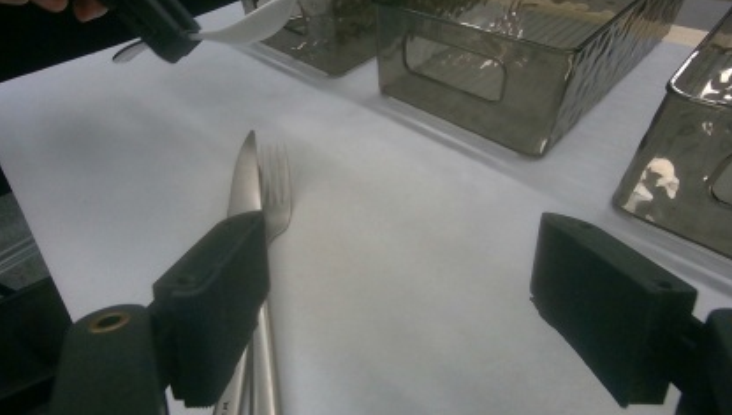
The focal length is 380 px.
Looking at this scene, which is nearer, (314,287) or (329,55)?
(314,287)

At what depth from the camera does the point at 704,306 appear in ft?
0.592

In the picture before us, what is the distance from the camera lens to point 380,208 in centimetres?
24.1

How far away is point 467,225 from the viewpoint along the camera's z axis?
0.741ft

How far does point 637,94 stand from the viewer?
30.4cm

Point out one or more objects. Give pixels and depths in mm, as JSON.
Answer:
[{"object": "metal knife", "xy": [243, 185], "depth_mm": 240}, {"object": "spoon", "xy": [243, 27], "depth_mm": 230}]

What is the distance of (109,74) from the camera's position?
1.315 feet

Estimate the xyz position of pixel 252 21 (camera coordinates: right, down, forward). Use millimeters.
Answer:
(-69, -112, 230)

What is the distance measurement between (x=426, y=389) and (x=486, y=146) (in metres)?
0.174

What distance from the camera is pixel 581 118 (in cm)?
28.7

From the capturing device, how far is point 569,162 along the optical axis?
0.256m

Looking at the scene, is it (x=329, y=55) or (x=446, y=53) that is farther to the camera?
(x=329, y=55)

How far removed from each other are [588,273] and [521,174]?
18.4cm

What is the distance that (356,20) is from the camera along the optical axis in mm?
336

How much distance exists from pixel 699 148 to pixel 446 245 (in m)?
0.125

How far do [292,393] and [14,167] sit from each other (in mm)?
300

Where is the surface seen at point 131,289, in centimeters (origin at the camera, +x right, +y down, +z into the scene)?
(-13.1, 4.6, 21.2)

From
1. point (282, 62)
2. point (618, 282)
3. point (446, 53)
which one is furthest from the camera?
point (282, 62)
